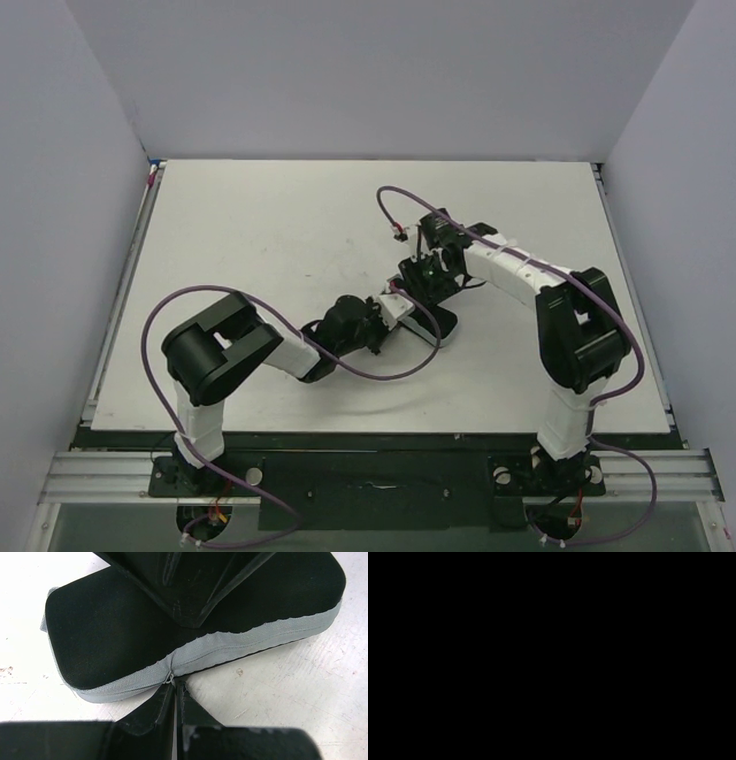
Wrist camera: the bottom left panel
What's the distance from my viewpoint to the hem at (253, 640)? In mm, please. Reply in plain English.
Seen from the camera, the hem at (253, 640) lies at a depth of 122 millimetres.
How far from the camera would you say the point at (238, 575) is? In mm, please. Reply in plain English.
The point at (238, 575) has a depth from the camera of 74 millimetres.
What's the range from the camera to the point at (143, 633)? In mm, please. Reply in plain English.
The distance between the lens and the point at (143, 633) is 119 millimetres.
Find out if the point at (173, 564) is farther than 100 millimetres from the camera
No
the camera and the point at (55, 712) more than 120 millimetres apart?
Yes
